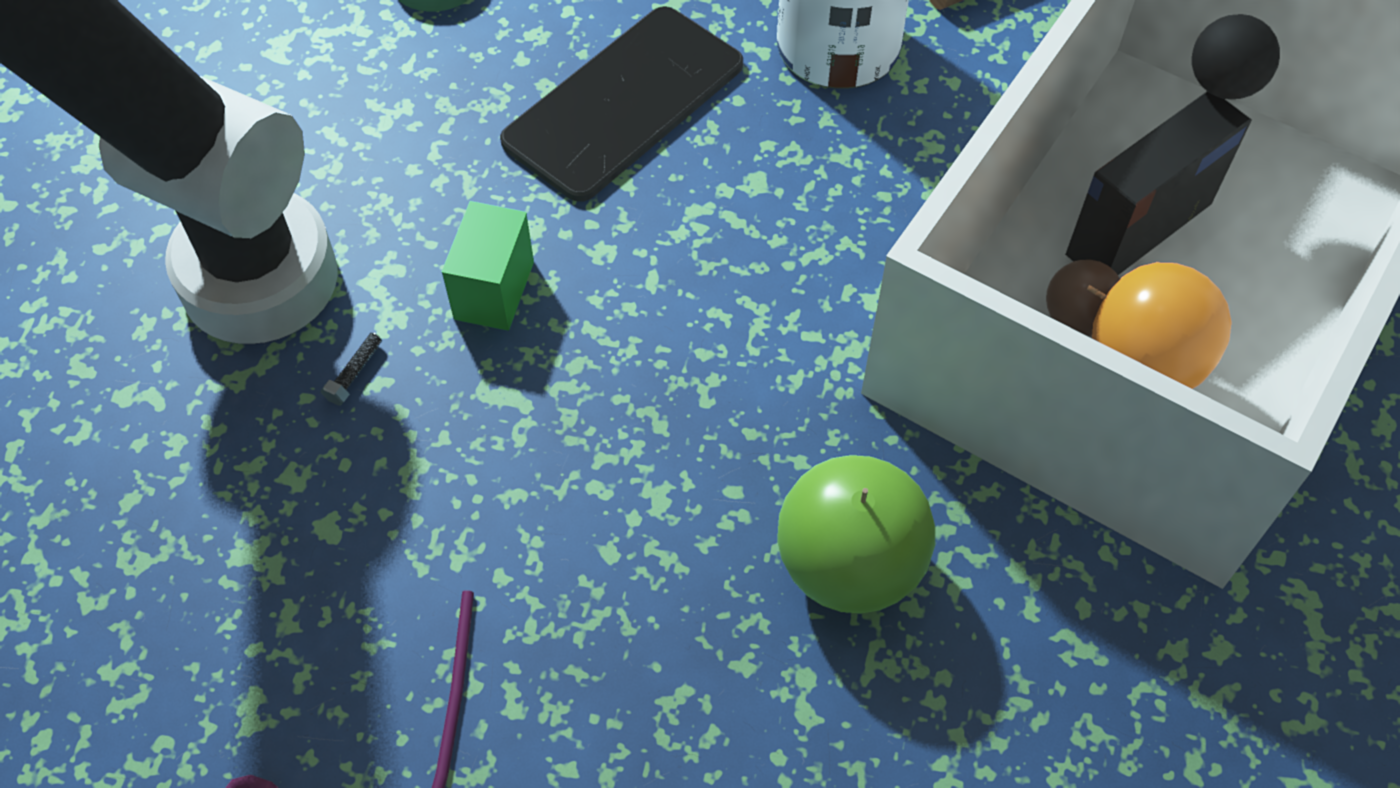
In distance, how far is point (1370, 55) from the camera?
79.7 cm

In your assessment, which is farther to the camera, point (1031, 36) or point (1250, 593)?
point (1031, 36)

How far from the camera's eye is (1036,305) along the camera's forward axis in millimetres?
797

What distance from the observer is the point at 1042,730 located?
2.232ft

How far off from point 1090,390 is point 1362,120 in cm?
30.2

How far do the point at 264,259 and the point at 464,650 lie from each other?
8.95 inches

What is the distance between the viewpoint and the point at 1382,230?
2.702ft

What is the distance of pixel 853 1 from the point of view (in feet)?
2.674

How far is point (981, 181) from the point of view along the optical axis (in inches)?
28.49

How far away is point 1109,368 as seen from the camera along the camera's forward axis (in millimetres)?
639

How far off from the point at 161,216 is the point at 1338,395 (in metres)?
0.611

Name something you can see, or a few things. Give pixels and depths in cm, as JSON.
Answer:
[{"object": "ball", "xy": [1075, 294], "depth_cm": 75.8}, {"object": "block", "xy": [488, 265], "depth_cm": 76.0}]

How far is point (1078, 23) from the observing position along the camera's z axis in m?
0.743

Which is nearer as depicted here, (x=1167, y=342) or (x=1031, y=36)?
(x=1167, y=342)

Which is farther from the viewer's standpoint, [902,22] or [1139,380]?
[902,22]

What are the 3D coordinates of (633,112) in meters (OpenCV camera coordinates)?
(-0.038, -0.162, 0.859)

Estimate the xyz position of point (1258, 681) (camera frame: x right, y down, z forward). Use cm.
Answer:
(25.9, 13.3, 69.3)

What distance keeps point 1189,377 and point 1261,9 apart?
0.781ft
